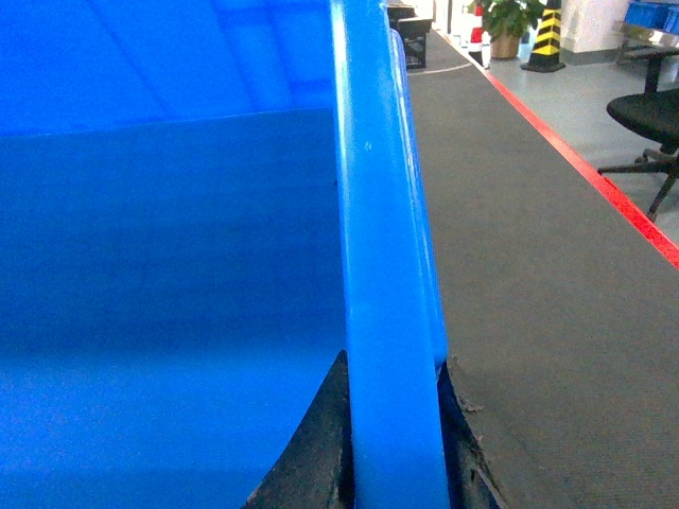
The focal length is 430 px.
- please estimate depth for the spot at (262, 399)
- Around 23 cm.
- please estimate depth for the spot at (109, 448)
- Around 22 cm.
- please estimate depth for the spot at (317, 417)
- Around 7 cm.
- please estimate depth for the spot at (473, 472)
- Around 6 cm.
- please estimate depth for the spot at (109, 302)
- Around 26 cm.
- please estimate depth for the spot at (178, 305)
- Around 26 cm.
